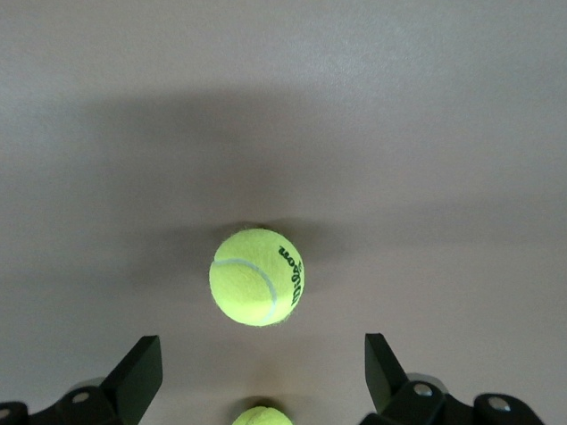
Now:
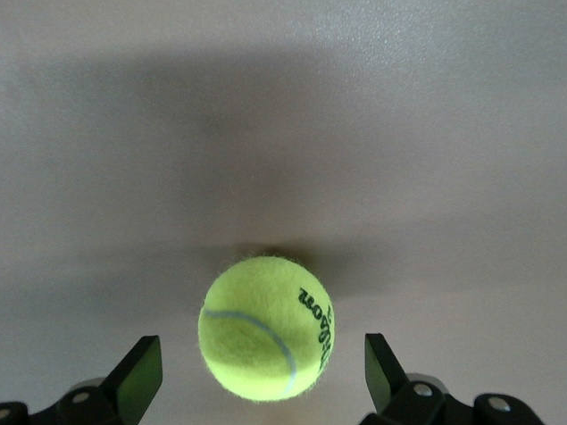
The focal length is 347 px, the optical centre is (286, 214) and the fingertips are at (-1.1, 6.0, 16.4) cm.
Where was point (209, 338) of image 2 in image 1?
[218, 278]
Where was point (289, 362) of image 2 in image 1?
[272, 291]
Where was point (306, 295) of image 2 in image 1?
[284, 250]
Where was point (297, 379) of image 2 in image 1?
[277, 305]
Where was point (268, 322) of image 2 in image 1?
[258, 264]
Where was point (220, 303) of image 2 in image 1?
[225, 254]
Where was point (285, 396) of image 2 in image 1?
[268, 322]
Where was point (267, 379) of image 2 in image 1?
[257, 302]
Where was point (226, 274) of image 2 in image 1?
[229, 239]
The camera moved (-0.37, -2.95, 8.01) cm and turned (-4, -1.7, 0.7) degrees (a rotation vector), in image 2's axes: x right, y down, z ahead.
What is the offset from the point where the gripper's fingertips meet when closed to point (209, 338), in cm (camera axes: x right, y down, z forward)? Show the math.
Match in image 1: (218, 278)
Lens distortion: small
With the camera's turn undone = (218, 278) rotated by (4, 1.7, -0.7) degrees = (230, 254)
Disparity in y = 254 - 338 = -84 px
Pixels from centre = 254 - 214 = 40 px
Depth = (focal length * move down - pixels from centre * move ahead) / disparity = (347 * (-2.95) - 40 * 8.01) / (-84) = (-1023.65 - 320.4) / (-84) = -1344.05 / (-84) = 16.0 cm
Right of the camera = (x - centre x) * depth / focal length = (209 - 286) * 16.0 / 347 = -3.6 cm
Down from the camera = (y - centre y) * depth / focal length = (338 - 214) * 16.0 / 347 = 5.7 cm
Offset = (right, down, depth) - fingertips = (-3.6, 5.7, 16.0) - (-1.1, 6.0, 16.4) = (-2.5, -0.3, -0.4) cm
If I closed now, would that point be between the fingertips? maybe
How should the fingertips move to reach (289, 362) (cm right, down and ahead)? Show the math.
Match in image 1: (272, 291)
Lens distortion: small
With the camera's turn undone = (272, 291) rotated by (4, 1.7, -0.7) degrees = (283, 266)
Disparity in y = 266 - 362 = -96 px
Pixels from centre = 266 - 214 = 52 px
Depth = (focal length * move down - pixels from centre * move ahead) / disparity = (347 * (-2.95) - 52 * 8.01) / (-96) = (-1023.65 - 416.52) / (-96) = -1440.17 / (-96) = 15.0 cm
Right of the camera = (x - centre x) * depth / focal length = (289 - 286) * 15.0 / 347 = 0.1 cm
Down from the camera = (y - centre y) * depth / focal length = (362 - 214) * 15.0 / 347 = 6.4 cm
Offset = (right, down, depth) - fingertips = (0.1, 6.4, 15.0) - (-1.1, 6.0, 16.4) = (1.2, 0.4, -1.4) cm
If I closed now, would that point be between the fingertips? yes
